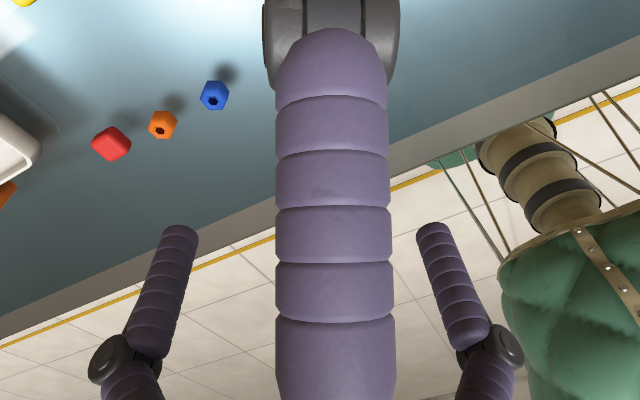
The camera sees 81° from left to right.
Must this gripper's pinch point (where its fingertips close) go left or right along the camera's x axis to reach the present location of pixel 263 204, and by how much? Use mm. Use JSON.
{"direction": "left", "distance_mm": 61}

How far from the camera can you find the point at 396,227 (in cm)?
171.9

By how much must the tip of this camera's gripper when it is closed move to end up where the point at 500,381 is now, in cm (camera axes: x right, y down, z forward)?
(5.3, 5.8, -2.8)

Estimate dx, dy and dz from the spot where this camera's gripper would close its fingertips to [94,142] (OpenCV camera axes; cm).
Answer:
(-18.6, -4.0, 18.2)

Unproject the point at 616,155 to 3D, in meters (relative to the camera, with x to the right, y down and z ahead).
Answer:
(1.185, -0.178, 1.491)

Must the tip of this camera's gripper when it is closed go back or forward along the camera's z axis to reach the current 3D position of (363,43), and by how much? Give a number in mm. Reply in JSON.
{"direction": "back", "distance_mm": 89}

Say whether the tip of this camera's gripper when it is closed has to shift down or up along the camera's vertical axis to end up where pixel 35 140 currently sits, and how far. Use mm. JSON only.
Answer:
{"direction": "up", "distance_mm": 43}

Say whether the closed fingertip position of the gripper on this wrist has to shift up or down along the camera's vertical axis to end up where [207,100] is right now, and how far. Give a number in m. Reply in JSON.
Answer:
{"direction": "up", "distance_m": 0.070}

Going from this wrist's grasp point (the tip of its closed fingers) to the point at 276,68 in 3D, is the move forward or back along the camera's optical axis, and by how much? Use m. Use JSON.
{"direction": "back", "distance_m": 0.086}

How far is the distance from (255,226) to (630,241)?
468mm

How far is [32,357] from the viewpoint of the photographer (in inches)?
94.46

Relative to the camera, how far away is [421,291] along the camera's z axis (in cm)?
211.3

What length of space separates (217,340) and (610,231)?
91.32 inches

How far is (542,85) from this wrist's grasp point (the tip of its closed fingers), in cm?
31.3

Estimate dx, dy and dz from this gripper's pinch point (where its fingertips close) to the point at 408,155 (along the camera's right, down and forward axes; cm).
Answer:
(9.6, -3.8, 26.0)

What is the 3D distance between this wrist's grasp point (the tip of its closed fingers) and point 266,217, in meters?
0.320

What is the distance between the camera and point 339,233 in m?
0.038

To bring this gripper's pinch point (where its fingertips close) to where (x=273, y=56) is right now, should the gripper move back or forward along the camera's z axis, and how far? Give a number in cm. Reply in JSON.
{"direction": "back", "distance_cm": 8.7}

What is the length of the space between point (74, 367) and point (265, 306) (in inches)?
59.49

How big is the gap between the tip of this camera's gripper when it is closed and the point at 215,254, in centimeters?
174.3
